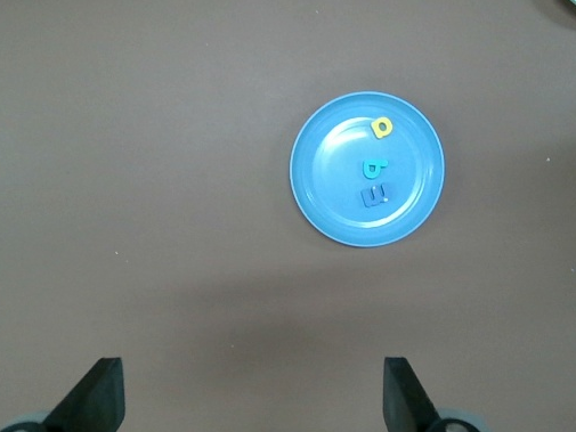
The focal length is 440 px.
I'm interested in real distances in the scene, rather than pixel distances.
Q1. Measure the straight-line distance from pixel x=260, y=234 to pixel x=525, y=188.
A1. In the real scene, pixel x=260, y=234 and pixel x=525, y=188 are separated by 0.359 m, point to point.

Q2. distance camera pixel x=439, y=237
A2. From where the picture was taken, pixel x=439, y=237 is about 0.595 m away.

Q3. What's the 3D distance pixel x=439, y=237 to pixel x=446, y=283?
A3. The distance from pixel x=439, y=237 to pixel x=446, y=283 is 0.063 m.

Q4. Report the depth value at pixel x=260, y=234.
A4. In camera coordinates, pixel x=260, y=234 has a depth of 0.591 m.

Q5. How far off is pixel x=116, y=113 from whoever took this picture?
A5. Along the camera's viewing axis, pixel x=116, y=113 is 0.573 m out.

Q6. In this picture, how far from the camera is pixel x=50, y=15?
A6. In this image, the depth of pixel x=50, y=15 is roughly 0.559 m.

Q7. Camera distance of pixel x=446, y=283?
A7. The distance between the lens and pixel x=446, y=283 is 0.601 m.

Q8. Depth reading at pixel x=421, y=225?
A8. The estimated depth of pixel x=421, y=225 from the camera is 0.593 m.

